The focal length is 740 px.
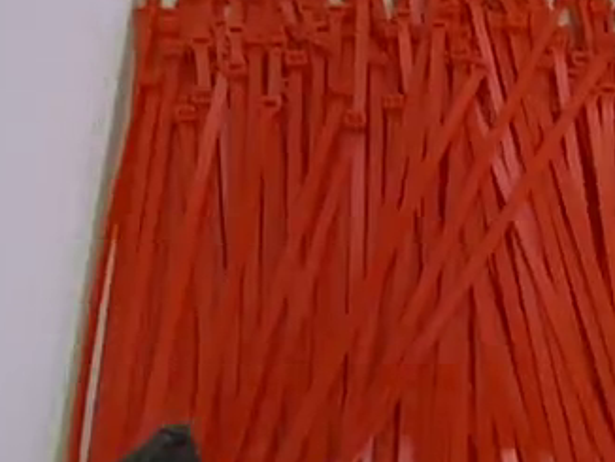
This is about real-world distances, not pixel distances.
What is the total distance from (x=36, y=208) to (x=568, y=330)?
0.223m

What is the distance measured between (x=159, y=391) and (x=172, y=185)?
8.9cm

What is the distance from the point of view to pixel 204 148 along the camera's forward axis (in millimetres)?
321

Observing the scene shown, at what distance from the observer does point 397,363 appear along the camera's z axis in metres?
0.270

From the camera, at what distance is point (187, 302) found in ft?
0.964

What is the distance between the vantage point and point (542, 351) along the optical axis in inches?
10.51

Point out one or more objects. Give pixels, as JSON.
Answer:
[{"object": "ties", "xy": [398, 242]}]

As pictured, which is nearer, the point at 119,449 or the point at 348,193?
the point at 119,449

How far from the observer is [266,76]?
1.115 feet

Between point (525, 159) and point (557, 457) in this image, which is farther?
point (525, 159)

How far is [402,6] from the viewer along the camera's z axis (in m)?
0.368

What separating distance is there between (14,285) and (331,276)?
0.125 meters

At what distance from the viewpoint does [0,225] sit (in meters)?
0.324

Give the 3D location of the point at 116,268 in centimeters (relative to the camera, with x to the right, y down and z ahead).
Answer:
(-7.4, 1.4, 30.3)

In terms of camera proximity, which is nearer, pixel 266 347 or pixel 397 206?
pixel 266 347

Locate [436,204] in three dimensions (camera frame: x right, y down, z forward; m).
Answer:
(0.053, -0.011, 0.300)

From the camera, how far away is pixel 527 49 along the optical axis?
1.115 ft

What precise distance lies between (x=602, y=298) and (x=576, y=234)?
0.097 feet
